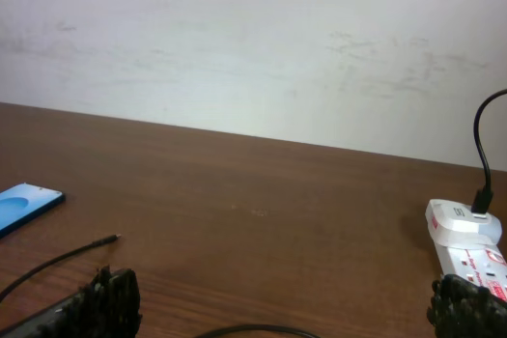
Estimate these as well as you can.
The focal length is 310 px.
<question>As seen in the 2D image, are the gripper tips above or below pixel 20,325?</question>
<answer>In the 2D image, the gripper tips are above pixel 20,325.</answer>
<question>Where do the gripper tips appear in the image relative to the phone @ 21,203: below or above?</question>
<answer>In the image, the gripper tips are below the phone @ 21,203.</answer>
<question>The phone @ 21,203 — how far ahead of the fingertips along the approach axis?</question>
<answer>The axial distance from the jaws to the phone @ 21,203 is 0.26 m.</answer>
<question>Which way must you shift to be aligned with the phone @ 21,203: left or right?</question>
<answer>For alignment with the phone @ 21,203, the direction of travel is left.</answer>
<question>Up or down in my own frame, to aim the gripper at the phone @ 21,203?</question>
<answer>For pointing at the phone @ 21,203, the required vertical shift in the gripper's own frame is down.</answer>
